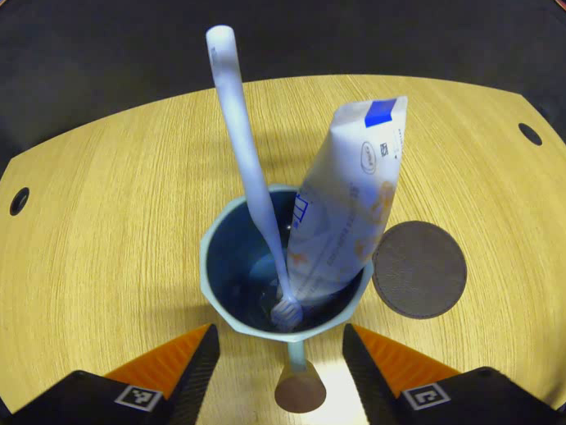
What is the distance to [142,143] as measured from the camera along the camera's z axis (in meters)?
0.328

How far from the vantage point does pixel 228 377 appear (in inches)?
7.29

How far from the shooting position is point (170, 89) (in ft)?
1.162

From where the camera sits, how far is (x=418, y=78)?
35.8 cm

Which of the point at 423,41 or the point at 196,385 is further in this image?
the point at 423,41

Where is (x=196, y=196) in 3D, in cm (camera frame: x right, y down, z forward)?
(-9.4, -2.0, 27.6)

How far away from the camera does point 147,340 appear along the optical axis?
20.2cm

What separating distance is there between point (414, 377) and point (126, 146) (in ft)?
1.398

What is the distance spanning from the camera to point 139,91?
339 mm

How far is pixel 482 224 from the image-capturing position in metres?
0.233

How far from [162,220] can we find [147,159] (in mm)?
114

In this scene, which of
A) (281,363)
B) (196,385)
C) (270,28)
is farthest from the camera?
(270,28)

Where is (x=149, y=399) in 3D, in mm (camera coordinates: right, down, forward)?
(-45, 71, 58)

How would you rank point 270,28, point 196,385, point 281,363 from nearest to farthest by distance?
point 196,385, point 281,363, point 270,28

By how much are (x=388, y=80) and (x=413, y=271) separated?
337 mm

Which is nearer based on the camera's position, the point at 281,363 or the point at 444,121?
the point at 281,363

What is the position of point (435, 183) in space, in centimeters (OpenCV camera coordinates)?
(17.3, -3.8, 26.1)

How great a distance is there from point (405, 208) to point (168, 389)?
0.856ft

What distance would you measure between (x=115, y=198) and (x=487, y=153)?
0.508 metres

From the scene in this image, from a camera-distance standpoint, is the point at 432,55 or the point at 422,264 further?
the point at 432,55

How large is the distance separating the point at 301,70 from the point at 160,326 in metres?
0.427

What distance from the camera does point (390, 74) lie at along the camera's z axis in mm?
359

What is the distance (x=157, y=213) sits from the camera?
0.268 meters
